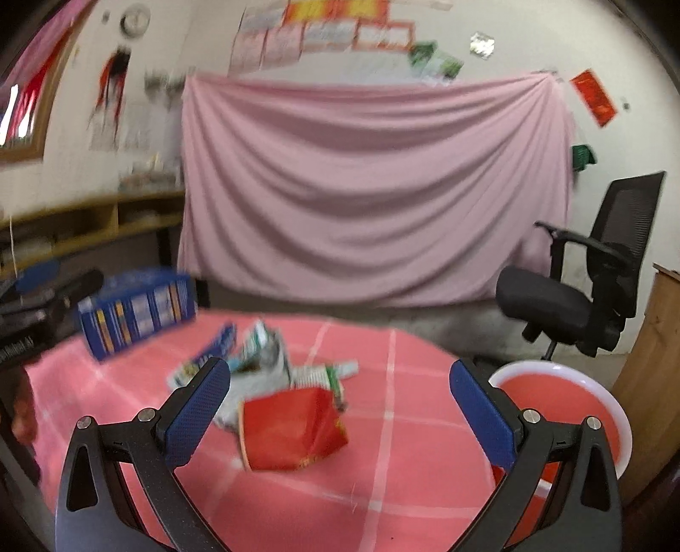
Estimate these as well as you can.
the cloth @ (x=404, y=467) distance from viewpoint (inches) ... 6.4
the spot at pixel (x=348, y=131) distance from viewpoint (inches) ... 36.0
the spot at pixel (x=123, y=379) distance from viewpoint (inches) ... 7.9
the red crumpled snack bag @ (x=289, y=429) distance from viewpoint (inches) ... 6.5
